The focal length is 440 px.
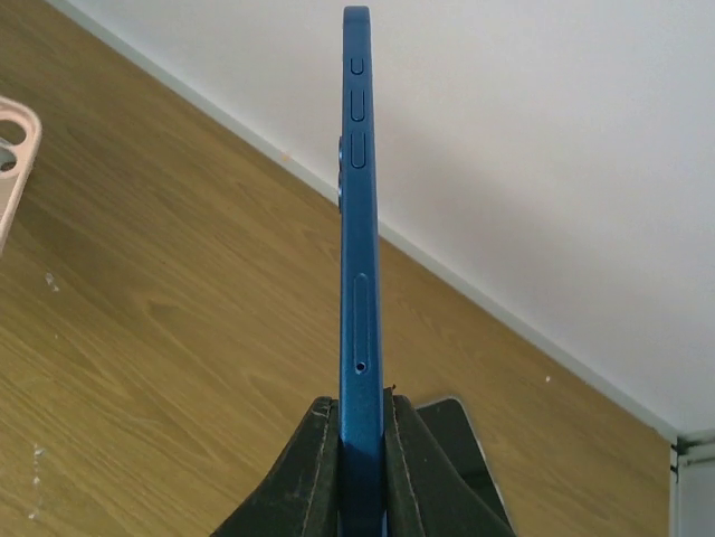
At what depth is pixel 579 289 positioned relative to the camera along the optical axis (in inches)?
19.11

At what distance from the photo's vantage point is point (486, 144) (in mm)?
422

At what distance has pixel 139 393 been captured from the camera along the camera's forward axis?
1.140 feet

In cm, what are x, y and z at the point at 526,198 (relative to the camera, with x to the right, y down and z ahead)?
(16.9, -7.2, 44.1)

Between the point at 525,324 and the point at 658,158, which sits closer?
the point at 658,158

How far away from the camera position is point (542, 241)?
466 millimetres

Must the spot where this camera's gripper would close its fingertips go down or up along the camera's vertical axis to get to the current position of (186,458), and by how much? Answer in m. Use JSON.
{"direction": "down", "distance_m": 0.113}

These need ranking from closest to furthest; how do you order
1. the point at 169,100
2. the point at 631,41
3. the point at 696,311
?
the point at 631,41
the point at 696,311
the point at 169,100

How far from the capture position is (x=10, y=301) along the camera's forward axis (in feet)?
1.138

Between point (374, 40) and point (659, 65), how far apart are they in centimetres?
23.2

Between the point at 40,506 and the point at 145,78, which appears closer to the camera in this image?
the point at 40,506

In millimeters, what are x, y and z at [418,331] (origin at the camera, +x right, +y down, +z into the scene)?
(64, 66, 475)

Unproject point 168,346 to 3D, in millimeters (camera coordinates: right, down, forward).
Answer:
(-164, 65, 374)

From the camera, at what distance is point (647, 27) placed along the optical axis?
1.006ft

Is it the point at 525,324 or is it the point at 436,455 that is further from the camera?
the point at 525,324

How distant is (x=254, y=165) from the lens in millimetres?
511

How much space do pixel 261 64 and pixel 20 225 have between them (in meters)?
0.284

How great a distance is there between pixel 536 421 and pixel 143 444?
38.5 cm

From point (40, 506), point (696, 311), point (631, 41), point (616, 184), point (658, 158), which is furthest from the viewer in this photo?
point (696, 311)

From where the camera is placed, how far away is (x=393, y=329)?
0.465 m

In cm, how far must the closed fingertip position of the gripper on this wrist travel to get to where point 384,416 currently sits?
1.4

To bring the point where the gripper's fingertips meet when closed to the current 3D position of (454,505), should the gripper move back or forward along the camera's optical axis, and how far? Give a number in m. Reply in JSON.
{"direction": "back", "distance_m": 0.043}

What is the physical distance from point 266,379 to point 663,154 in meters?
0.387

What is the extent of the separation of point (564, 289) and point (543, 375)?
0.103 m

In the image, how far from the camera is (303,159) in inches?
21.39

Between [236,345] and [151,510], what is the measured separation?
0.460 ft

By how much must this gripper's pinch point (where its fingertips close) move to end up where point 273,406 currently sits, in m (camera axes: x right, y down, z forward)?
(-0.075, 0.086, 0.284)
